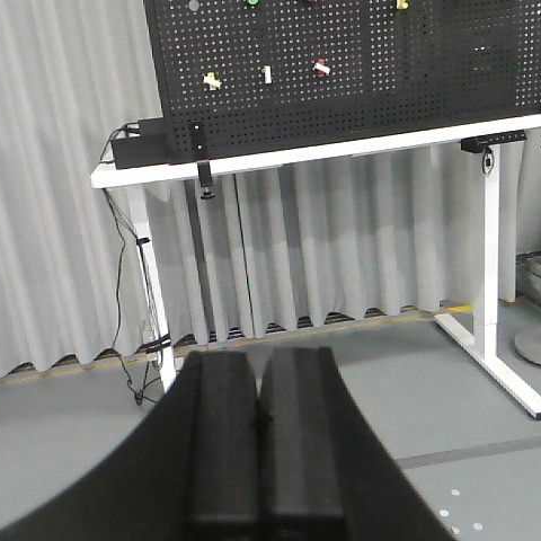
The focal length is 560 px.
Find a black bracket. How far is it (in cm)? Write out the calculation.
Pixel: (197, 132)
Edges: (195, 120), (208, 198)
Span in pixels = sqrt((208 - 195)^2 + (198 - 120)^2) = 79 px
Actual span ≈ 17.8 cm
Depth = focal length * actual span / span in pixels = 560 * 17.8 / 79 = 126.2 cm
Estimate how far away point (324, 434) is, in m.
0.083
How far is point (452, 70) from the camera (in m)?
1.318
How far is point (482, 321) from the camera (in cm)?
181.4
